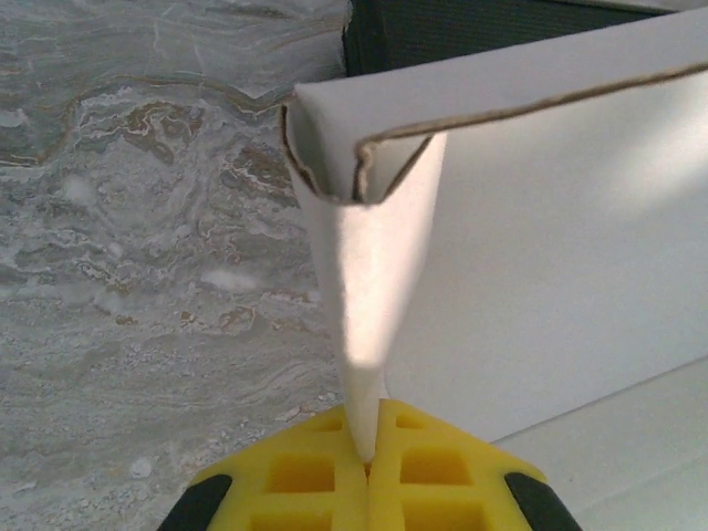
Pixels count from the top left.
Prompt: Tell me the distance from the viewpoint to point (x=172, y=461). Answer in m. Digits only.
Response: 0.237

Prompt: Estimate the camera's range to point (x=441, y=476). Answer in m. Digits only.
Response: 0.071

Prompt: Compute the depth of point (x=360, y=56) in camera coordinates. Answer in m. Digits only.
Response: 0.286

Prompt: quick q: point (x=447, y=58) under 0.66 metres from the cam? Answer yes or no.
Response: yes

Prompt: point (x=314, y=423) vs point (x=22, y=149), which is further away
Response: point (x=22, y=149)

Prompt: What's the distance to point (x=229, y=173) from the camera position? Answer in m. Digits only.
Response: 0.297

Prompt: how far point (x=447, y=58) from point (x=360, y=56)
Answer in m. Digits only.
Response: 0.058

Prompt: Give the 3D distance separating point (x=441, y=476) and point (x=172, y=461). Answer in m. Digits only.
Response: 0.215

